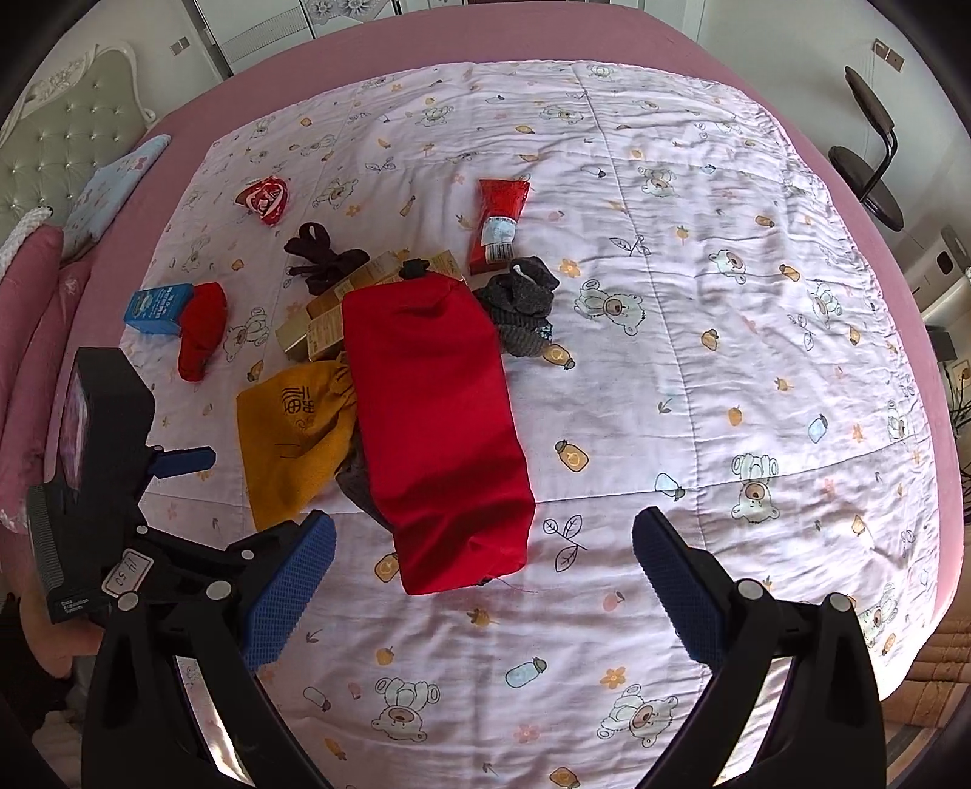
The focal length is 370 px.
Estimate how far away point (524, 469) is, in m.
0.231
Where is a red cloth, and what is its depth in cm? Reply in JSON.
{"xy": [446, 464], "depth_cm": 21.8}
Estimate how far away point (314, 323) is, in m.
0.259
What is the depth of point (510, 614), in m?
0.212
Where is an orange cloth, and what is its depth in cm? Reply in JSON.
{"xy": [295, 420], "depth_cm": 24.3}
